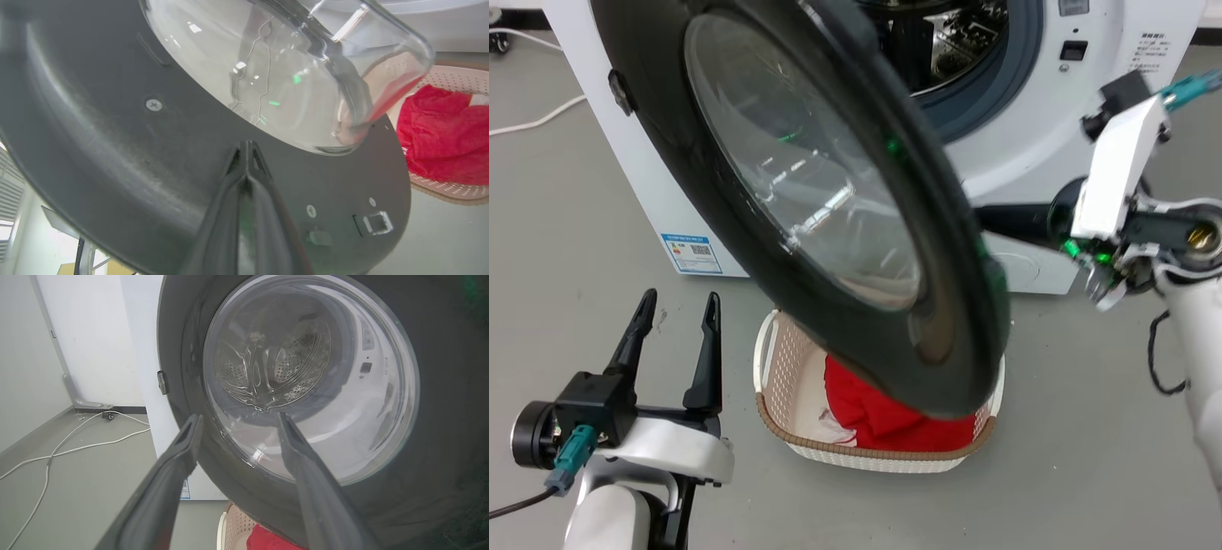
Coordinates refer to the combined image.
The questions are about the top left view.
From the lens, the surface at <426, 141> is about 393 mm away.
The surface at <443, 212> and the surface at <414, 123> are 224 mm apart.
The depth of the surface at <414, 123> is 409 mm.
